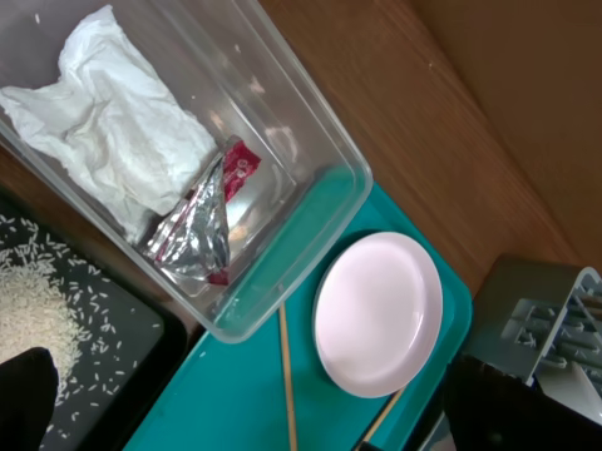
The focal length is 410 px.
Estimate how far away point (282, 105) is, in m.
0.371
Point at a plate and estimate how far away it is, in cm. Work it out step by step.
Position in the image: (380, 292)
Edges: (378, 233), (378, 396)
Size in the image = 396 - 233 = 163 px
True size ≈ 18.8 cm
Distance = focal length × true size / size in the image = 410 × 18.8 / 163 = 47.3 cm
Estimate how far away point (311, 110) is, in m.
0.323
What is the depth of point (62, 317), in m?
0.331
